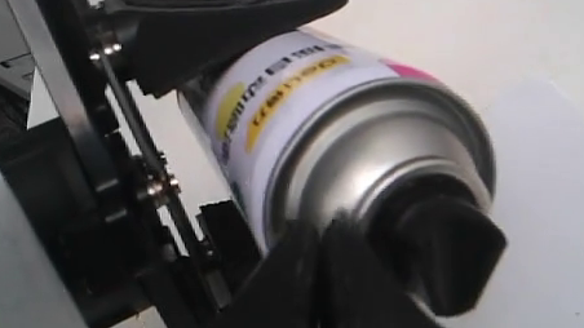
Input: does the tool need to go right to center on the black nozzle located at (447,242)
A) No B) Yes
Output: B)
